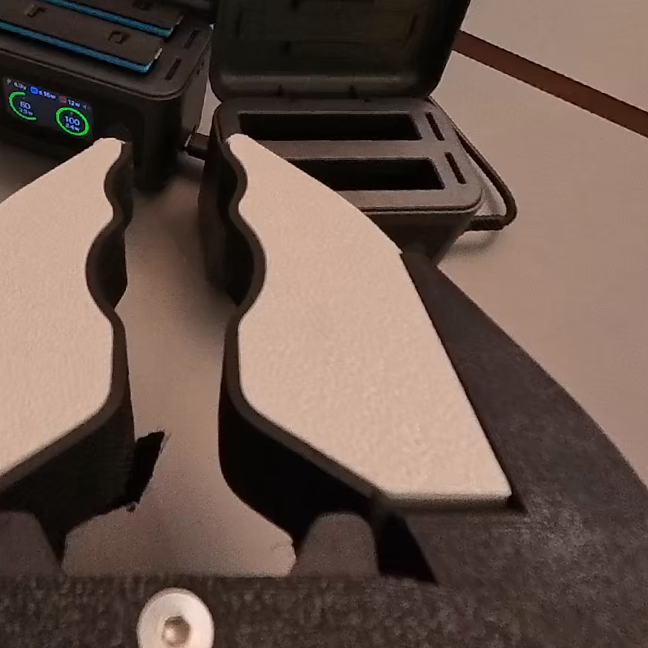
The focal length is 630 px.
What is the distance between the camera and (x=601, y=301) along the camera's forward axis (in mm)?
254

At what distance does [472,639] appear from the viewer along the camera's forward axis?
0.059m

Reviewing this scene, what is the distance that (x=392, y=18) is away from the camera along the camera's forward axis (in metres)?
0.189

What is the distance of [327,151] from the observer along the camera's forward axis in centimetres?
18.4

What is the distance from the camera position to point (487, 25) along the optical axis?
1.081 ft

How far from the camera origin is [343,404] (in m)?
0.078

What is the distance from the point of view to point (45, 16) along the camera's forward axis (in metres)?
0.175

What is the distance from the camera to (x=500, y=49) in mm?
321
